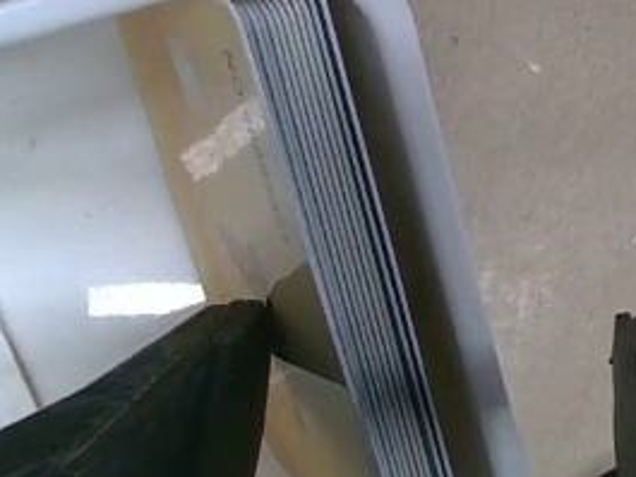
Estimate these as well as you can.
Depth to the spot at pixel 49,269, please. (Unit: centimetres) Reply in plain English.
The spot at pixel 49,269 appears at a camera distance of 18.7 centimetres.
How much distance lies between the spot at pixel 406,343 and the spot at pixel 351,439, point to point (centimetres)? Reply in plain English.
As the crow flies, the spot at pixel 406,343 to the spot at pixel 351,439 is 1.6 centimetres.
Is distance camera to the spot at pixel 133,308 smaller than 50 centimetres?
yes
